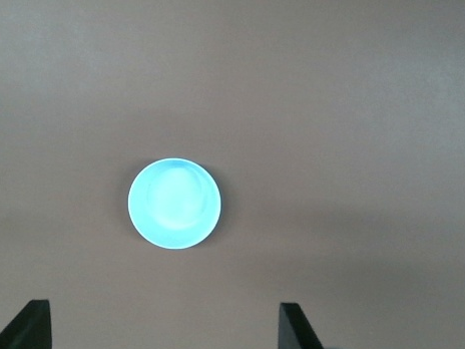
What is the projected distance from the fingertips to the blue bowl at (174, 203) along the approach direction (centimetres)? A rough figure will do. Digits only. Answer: 38
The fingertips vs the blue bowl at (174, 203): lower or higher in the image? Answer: lower
